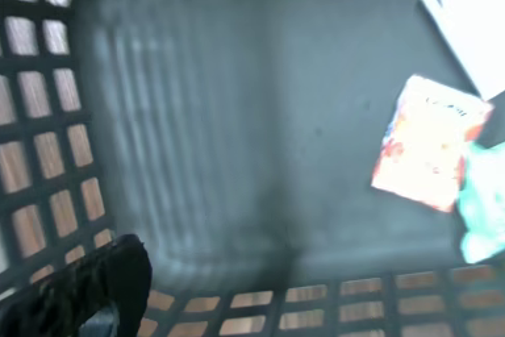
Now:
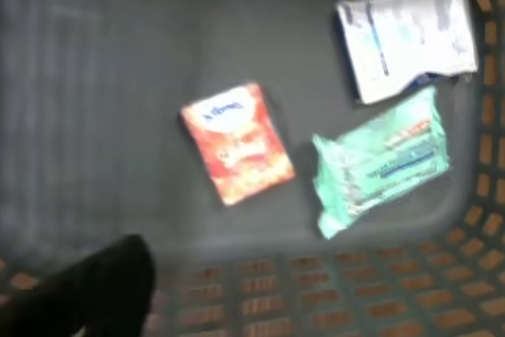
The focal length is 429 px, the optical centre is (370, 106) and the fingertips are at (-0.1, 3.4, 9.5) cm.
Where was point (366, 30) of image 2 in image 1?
[463, 8]
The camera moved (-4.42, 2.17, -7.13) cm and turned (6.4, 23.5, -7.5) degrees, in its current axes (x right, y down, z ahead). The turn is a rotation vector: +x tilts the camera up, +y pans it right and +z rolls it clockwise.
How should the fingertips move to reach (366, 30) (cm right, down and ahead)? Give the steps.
Match in image 1: (463, 8)
Lens distortion: small
Corrected for the turn = (463, 8) rotated by (-6.4, -23.5, 7.5) degrees = (293, 60)
Parallax in x = 293 - 366 = -73 px
Pixels from centre = 293 - 370 = -77 px
Depth = (focal length · move right - pixels from centre · move ahead) / parallax = (429 · (-4.42) - (-77) · (-7.13)) / (-73) = (-1896.18 - 549.01) / (-73) = -2445.19 / (-73) = 33.5 cm
Right of the camera = (x - centre x) · depth / focal length = (366 - 370) · 33.5 / 429 = -0.3 cm
Down from the camera = (y - centre y) · depth / focal length = (30 - 106) · 33.5 / 429 = -5.9 cm
From the fingertips = (right, down, depth) - fingertips = (-0.3, -5.9, 33.5) - (-0.1, 3.4, 9.5) = (-0.2, -9.3, 24.0) cm
Would closing now pinch that exact spot? no
